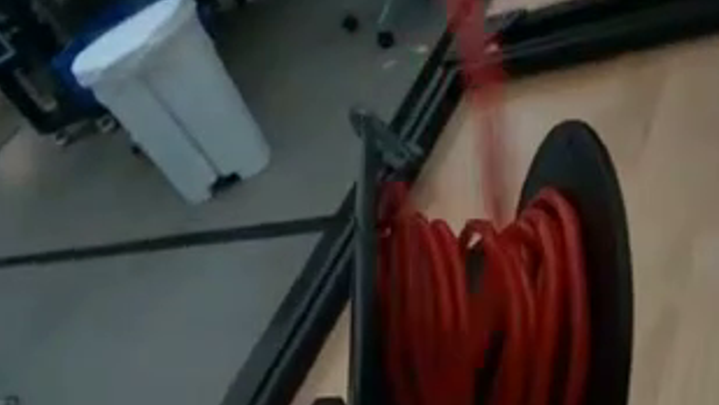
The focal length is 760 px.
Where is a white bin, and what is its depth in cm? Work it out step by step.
Position in the image: (150, 68)
Edges: (124, 21), (211, 186)
Size in the image = sqrt((211 - 124)^2 + (186 - 21)^2) = 187 px
Actual size: about 60.5 cm
Depth = focal length * actual size / size in the image = 760 * 60.5 / 187 = 245.9 cm
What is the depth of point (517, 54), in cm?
60.0
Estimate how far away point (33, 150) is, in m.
4.308
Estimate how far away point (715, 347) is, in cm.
34.6
